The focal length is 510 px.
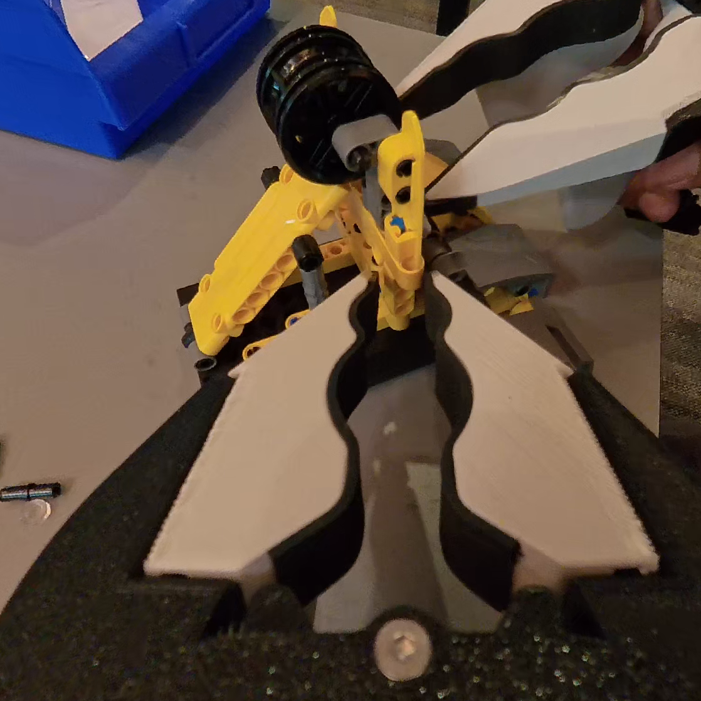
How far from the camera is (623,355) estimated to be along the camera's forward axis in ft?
0.678

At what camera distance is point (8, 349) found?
21.1cm

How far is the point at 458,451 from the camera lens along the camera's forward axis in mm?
79

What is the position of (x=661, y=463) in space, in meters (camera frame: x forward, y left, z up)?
(0.074, -0.048, -0.017)

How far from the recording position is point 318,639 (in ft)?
0.181

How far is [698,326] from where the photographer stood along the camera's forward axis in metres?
1.098

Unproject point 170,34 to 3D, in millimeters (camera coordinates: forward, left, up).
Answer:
(248, 85, 154)

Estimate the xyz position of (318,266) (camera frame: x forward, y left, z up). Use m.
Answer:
(0.144, 0.008, 0.024)

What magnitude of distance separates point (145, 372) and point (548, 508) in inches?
6.80

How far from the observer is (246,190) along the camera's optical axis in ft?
0.859

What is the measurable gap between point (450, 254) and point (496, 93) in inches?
2.59

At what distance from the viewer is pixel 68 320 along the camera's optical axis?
219mm

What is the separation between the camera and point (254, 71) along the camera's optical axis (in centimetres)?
32.1

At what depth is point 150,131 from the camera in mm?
286
